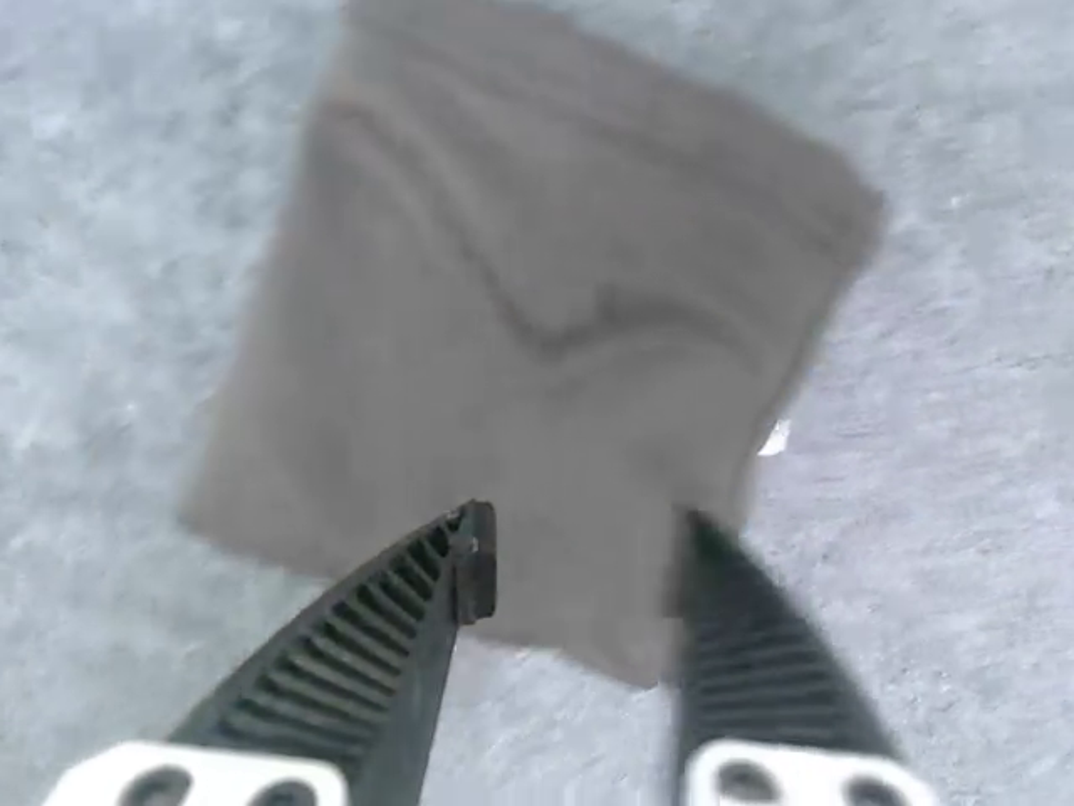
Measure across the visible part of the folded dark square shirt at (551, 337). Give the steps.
Physical size ≈ 18.8 cm
Endpoints: (272, 240), (778, 416)
Size in the image = √((778 − 272)² + (416 − 240)²) = 536 px
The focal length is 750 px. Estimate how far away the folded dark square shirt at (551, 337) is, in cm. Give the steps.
Depth = focal length × physical size ÷ size in the image = 750 × 18.8 ÷ 536 = 26.3 cm
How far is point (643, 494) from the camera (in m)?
0.279
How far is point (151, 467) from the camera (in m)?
0.243
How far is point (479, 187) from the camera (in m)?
0.249
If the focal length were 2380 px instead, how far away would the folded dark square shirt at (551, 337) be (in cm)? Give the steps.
Depth = focal length × physical size ÷ size in the image = 2380 × 18.8 ÷ 536 = 83.5 cm
